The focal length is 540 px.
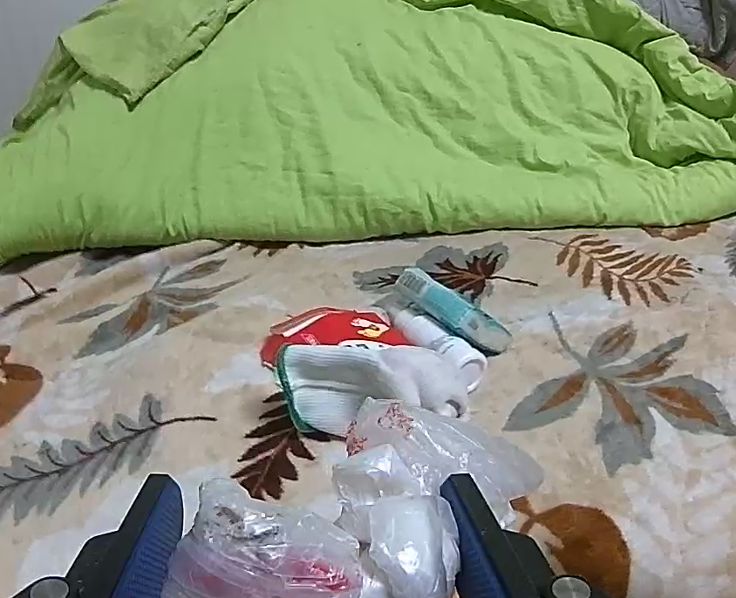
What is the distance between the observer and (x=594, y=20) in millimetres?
681

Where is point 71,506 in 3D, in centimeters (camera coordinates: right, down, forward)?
(-16.1, 11.2, 24.5)

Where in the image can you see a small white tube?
(440,337)

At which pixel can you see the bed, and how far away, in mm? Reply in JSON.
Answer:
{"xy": [38, 543], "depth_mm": 218}

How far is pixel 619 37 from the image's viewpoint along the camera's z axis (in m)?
0.678

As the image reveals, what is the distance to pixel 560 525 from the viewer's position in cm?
22.9

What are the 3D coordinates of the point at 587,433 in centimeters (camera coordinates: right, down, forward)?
(12.9, 7.5, 28.7)

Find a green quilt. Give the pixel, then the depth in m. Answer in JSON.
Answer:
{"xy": [357, 115], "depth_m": 0.587}

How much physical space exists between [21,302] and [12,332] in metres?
0.077

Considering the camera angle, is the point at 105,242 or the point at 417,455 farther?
the point at 105,242

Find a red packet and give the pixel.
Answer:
(336, 329)

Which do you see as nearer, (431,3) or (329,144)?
(329,144)

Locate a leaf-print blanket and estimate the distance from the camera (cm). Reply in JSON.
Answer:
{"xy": [619, 324], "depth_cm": 38.6}

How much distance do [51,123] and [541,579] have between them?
71.2 centimetres

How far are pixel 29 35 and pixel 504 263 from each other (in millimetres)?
920

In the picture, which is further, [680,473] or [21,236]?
[21,236]

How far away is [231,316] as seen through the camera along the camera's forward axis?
0.393m

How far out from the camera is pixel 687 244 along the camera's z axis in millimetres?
522

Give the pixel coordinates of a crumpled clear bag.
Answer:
(296,568)

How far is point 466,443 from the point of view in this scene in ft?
0.425

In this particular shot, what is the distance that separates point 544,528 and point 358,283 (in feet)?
0.946

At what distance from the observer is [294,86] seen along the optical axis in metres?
0.574

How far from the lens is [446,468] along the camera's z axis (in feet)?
0.397
